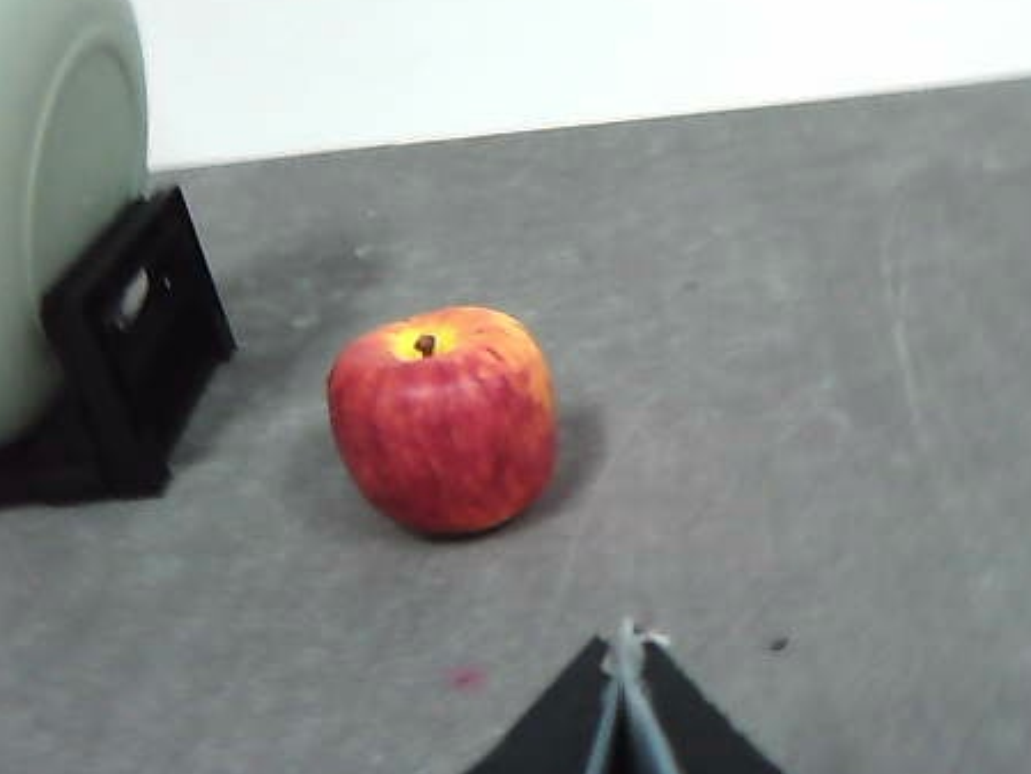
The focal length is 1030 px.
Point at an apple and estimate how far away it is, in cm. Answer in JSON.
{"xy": [439, 393], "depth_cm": 31.2}
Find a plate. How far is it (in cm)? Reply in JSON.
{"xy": [14, 76], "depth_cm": 31.1}
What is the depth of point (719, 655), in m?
0.293
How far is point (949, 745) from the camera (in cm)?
26.0
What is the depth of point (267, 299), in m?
0.528
